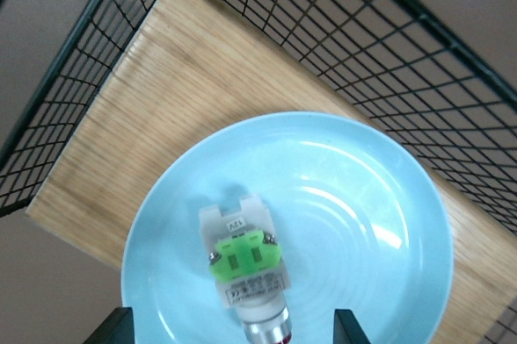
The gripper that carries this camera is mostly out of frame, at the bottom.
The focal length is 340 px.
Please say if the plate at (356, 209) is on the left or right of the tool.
I'm going with right.

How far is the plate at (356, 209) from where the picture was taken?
It's roughly 197 mm from the lens.

